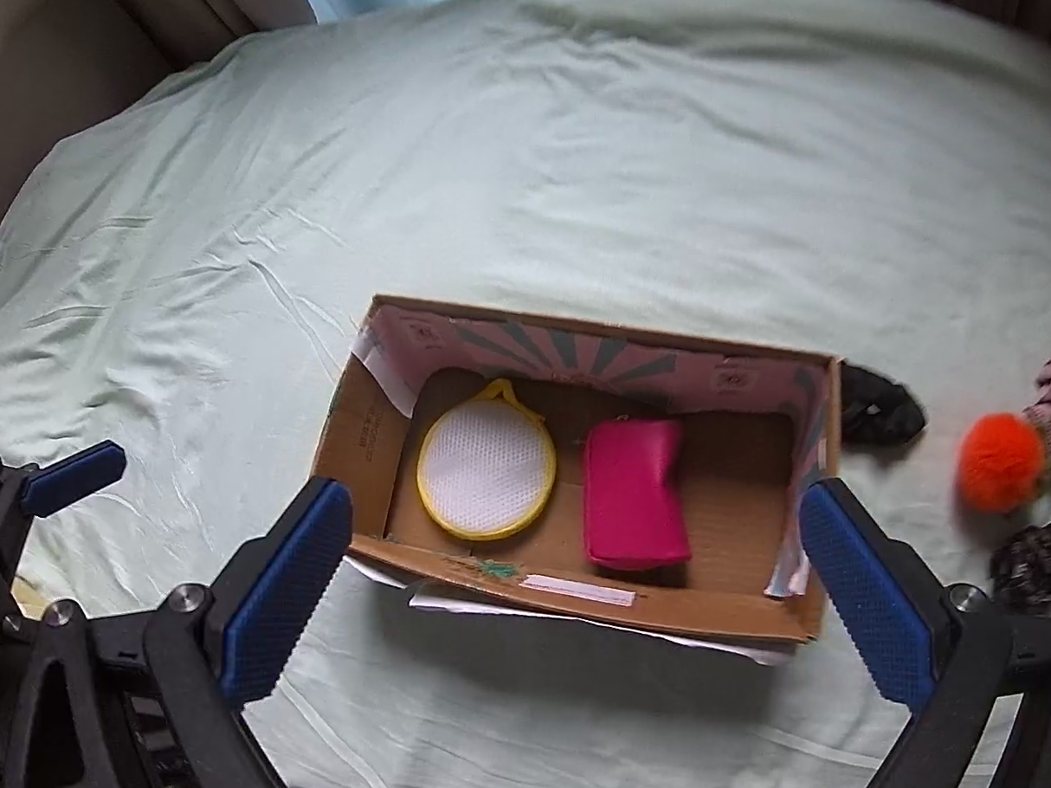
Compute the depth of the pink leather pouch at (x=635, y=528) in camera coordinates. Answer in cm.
about 31.8 cm
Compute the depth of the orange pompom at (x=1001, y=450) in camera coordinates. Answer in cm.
about 26.9 cm
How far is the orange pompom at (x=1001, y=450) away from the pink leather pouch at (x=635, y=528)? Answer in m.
about 0.261 m
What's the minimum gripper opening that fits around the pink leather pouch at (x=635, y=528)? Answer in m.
about 0.060 m
